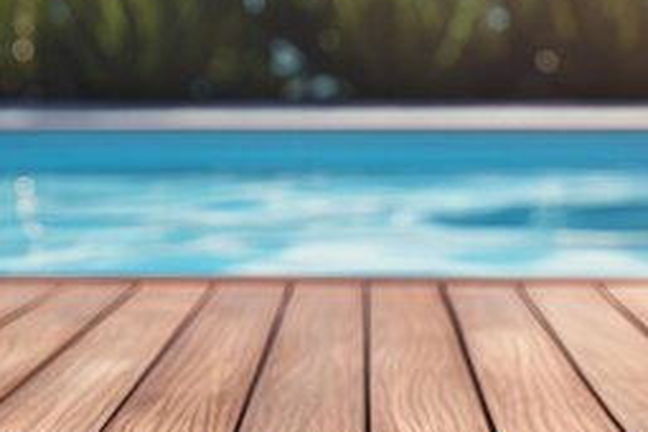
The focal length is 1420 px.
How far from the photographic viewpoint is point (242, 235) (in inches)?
163

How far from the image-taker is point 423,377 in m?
1.68

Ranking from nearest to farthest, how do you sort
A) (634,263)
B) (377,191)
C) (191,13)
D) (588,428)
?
(588,428) < (634,263) < (377,191) < (191,13)

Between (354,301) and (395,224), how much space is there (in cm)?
213

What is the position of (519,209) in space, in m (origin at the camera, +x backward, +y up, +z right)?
(-4.51, 0.02, 0.62)

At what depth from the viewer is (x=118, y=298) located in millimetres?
2198

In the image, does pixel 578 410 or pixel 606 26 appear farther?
pixel 606 26

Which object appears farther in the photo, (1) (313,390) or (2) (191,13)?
(2) (191,13)

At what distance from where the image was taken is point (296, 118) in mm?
5429

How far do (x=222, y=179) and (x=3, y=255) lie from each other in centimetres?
154

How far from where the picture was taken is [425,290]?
2.25m

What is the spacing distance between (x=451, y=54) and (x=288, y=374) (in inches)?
213

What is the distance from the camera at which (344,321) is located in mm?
2005

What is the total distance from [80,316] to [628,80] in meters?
5.47

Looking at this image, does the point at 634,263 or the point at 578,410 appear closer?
the point at 578,410

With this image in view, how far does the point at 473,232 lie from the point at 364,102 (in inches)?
104

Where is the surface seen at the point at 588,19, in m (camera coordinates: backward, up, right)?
(-7.04, 0.98, 1.32)

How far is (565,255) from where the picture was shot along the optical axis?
3.73 meters

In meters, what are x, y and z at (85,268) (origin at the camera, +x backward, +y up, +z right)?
(-3.67, -0.13, -0.62)

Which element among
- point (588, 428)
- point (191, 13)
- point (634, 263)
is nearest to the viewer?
point (588, 428)

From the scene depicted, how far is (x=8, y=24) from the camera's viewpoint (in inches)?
258

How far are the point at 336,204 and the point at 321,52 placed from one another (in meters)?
2.44

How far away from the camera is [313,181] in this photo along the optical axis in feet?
17.0
